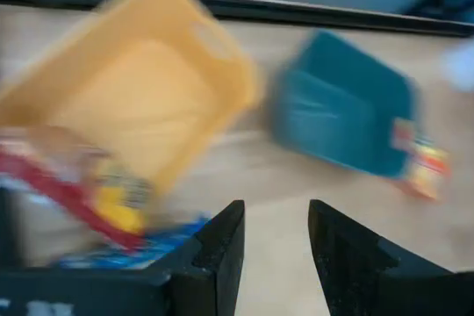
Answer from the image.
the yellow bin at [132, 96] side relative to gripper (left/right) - Left.
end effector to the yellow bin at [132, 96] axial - 8.6 inches.
